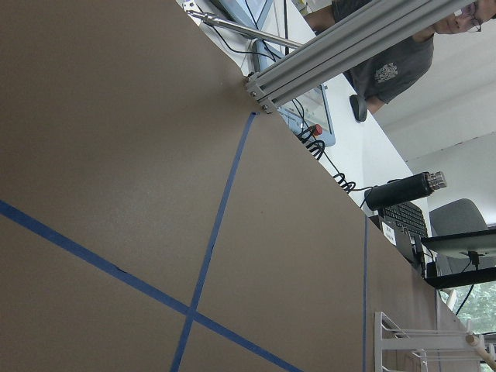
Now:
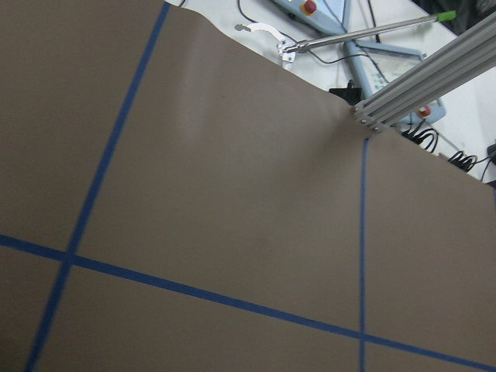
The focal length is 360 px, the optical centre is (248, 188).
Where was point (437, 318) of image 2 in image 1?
[288, 319]
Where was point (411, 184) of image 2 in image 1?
[289, 176]
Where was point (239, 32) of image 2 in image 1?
out of view
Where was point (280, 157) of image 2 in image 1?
[146, 79]
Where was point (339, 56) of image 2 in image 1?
[246, 50]
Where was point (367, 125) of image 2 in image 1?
[257, 101]
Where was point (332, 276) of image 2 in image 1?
[173, 230]
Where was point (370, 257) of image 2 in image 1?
[226, 228]
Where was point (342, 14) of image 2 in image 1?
[258, 15]
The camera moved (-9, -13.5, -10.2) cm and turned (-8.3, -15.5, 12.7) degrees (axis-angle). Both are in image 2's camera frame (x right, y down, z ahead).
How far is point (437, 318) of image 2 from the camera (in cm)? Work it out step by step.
Same point in image 1: (288, 319)
Lens distortion: small
With the camera's turn undone = (288, 319) rotated by (8.3, 15.5, -12.7) degrees = (412, 247)
Parallax in y = 247 - 318 = -71 px
Pixels from centre = 247 - 188 = 59 px
Depth = (focal length · move down - pixels from centre · move ahead) / parallax = (360 · (-13.5) - 59 · (-10.2)) / (-71) = (-4860 - (-601.8)) / (-71) = -4258.2 / (-71) = 60.0 cm
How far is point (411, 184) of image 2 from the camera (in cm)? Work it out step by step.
Same point in image 1: (289, 176)
Lens distortion: small
With the camera's turn undone = (289, 176) rotated by (8.3, 15.5, -12.7) degrees = (384, 99)
Parallax in y = 99 - 184 = -85 px
Pixels from centre = 99 - 188 = -89 px
Depth = (focal length · move down - pixels from centre · move ahead) / parallax = (360 · (-13.5) - (-89) · (-10.2)) / (-85) = (-4860 - 907.8) / (-85) = -5767.8 / (-85) = 67.9 cm
